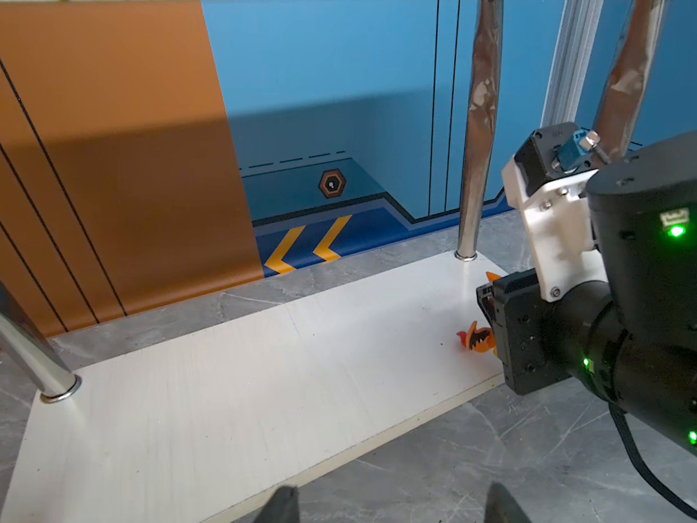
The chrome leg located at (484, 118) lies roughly forty-one centimetres from the fingertips.
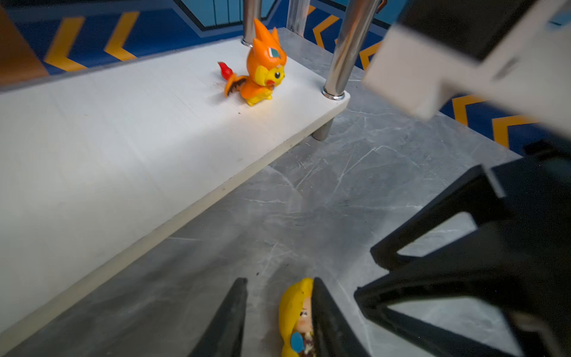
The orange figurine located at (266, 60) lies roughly seventeen centimetres from the fingertips.
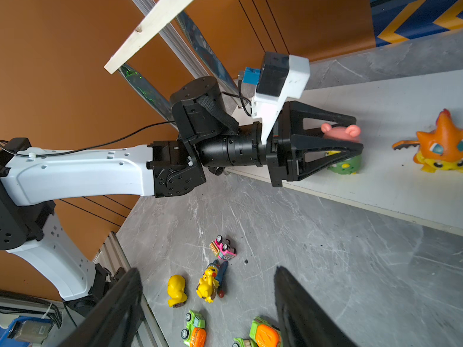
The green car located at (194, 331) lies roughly thirty-three centimetres from the fingertips.
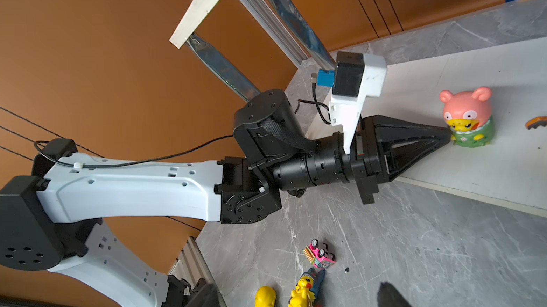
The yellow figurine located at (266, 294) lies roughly thirty-seven centimetres from the fingertips.
